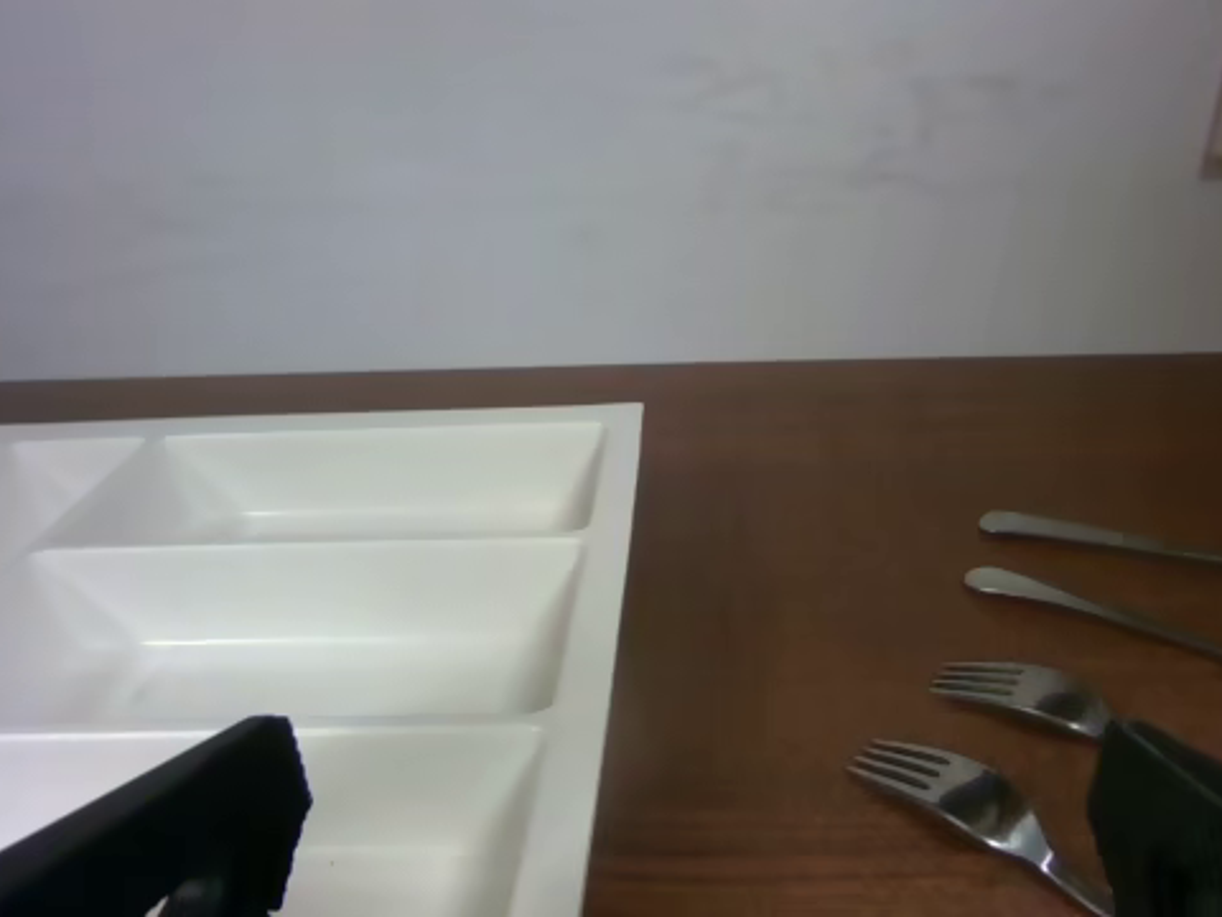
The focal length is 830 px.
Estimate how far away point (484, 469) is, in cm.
44.6
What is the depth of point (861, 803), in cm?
28.5
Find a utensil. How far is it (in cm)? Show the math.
Location: (925, 775)
Opposite edges: (978, 842), (1011, 785)
Apparent span = √((1011 − 978)² + (842 − 785)²) = 66 px
Physical span ≈ 2.2 cm
Distance from the camera = focal length × physical span / apparent span = 830 × 2.2 / 66 = 27.7 cm
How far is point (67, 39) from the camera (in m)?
0.534
